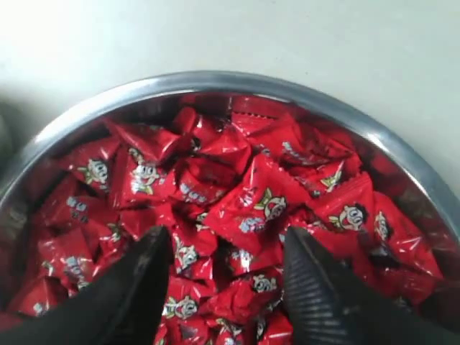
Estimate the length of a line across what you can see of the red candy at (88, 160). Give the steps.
Real size ≈ 1.9 cm
Opposite edges: (67, 155), (110, 165)
Size in the image = √((110 - 67)² + (165 - 155)²) = 44 px
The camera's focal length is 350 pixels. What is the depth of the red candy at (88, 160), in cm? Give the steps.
Distance from the camera = focal length · real size / size in the image = 350 · 1.9 / 44 = 15.1 cm
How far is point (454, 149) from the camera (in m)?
0.163
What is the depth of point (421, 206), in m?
0.136
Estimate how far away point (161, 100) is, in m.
0.144
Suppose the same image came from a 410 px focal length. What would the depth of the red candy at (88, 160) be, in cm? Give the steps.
Distance from the camera = focal length · real size / size in the image = 410 · 1.9 / 44 = 17.7 cm
